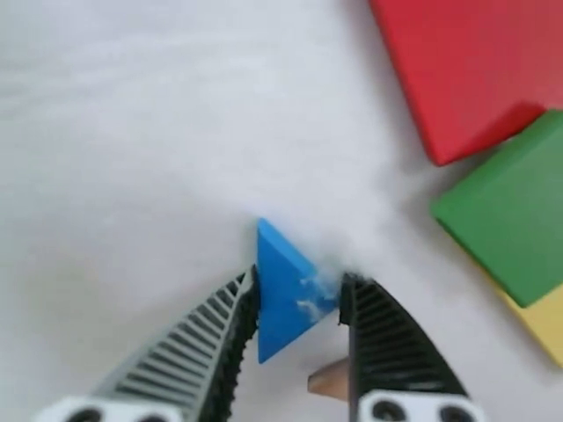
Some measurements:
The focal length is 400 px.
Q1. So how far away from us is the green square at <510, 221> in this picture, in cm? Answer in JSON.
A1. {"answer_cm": 9.4}

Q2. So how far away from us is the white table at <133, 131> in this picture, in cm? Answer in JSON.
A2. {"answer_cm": 10.1}

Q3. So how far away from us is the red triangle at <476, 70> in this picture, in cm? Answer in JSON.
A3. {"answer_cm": 9.1}

